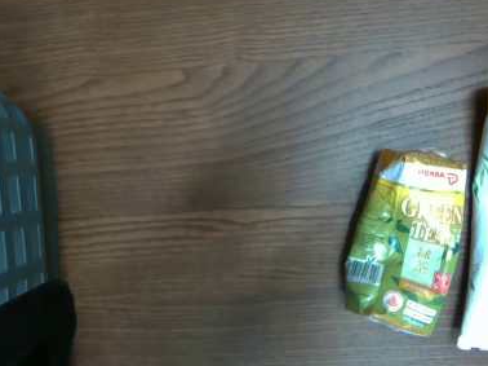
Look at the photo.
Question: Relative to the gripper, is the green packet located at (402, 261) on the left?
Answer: No.

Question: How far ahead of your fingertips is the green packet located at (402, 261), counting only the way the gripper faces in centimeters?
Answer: Approximately 17.4 cm.

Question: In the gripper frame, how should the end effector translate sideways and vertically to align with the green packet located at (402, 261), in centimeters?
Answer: Right 8.6 cm, then down 13.5 cm.

